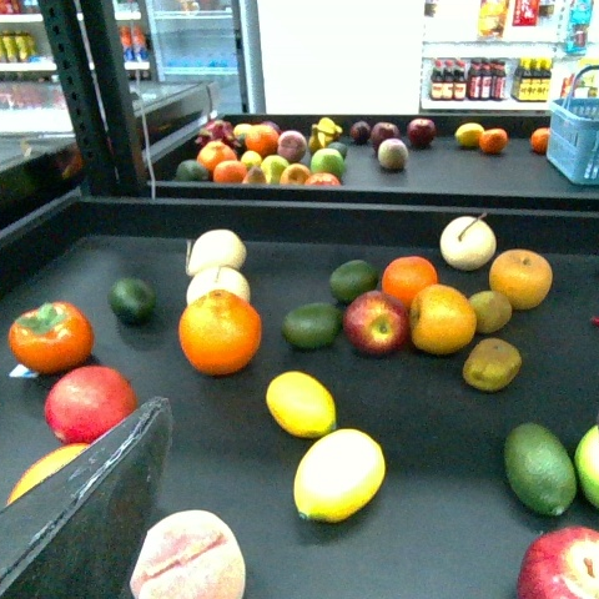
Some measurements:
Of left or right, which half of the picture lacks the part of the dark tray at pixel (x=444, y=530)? Left.
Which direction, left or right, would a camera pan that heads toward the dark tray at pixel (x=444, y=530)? Right.
